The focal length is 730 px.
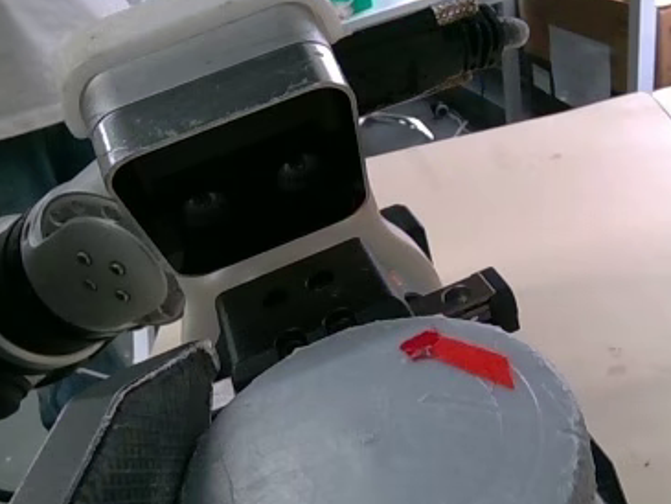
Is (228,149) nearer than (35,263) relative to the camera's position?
Yes

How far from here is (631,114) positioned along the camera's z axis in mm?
625

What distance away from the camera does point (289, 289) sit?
0.481 ft

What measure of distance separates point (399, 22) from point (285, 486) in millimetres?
108

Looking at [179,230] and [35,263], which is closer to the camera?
[179,230]

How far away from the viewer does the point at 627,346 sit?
0.37 metres

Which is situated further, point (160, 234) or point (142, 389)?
point (160, 234)

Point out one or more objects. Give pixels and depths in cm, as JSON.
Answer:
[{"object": "lid", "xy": [386, 499], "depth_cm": 8.1}]

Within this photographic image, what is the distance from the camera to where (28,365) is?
289 millimetres

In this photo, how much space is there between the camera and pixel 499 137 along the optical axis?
636 millimetres

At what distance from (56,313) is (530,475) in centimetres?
23.0

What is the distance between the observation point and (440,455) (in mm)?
83

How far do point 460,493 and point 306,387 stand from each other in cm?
3.1

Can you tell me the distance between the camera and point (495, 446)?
0.08 metres

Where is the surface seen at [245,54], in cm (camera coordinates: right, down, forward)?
(-1.4, -3.2, 12.0)

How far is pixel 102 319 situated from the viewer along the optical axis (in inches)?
10.80

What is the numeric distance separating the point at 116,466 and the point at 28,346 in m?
0.23

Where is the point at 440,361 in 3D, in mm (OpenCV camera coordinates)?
(14, 15, 96)
